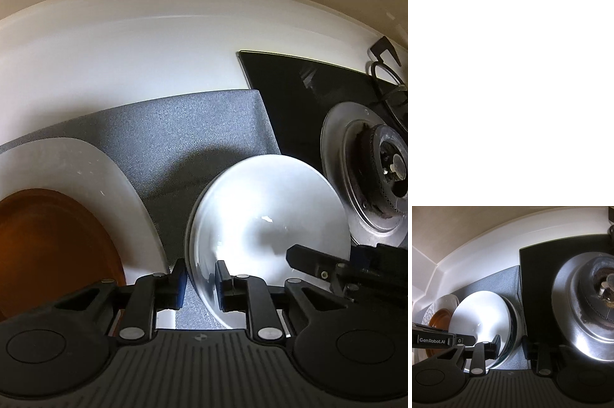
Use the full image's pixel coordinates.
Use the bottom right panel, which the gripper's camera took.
Tell me the distance from the viewpoint to the point at (499, 327).
[a] 94 mm [b] 170 mm

b

Which has the lower depth value, the steel gas burner seen at (607, 290) or the point at (514, 257)?
[a] the point at (514, 257) [b] the steel gas burner seen at (607, 290)

b

Report the depth value at the point at (450, 262).
[a] 393 mm [b] 1523 mm [c] 2999 mm [d] 774 mm

a

Need depth of the point at (453, 256) from the camera.
[a] 368 mm [b] 253 mm [c] 534 mm

a

distance from the steel gas burner seen at (607, 290) to the point at (450, 262)?
[a] 296 mm [b] 797 mm [c] 486 mm

c

What's the camera's distance to the point at (483, 226)?
[a] 284 mm [b] 152 mm [c] 530 mm

a

